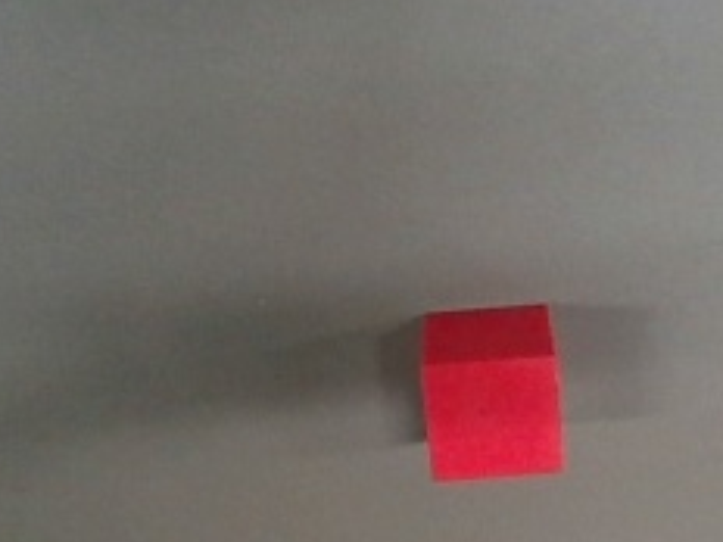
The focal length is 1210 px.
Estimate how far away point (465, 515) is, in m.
0.36
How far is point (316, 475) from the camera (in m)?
0.36
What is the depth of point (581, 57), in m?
0.31
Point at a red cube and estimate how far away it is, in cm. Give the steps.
Location: (487, 356)
Opposite edges: (485, 308), (497, 476)
Size in pixels = √((497 - 485)² + (476 - 308)²) = 168 px
Actual size ≈ 4.6 cm
Depth = focal length × actual size / size in pixels = 1210 × 4.6 / 168 = 33.1 cm
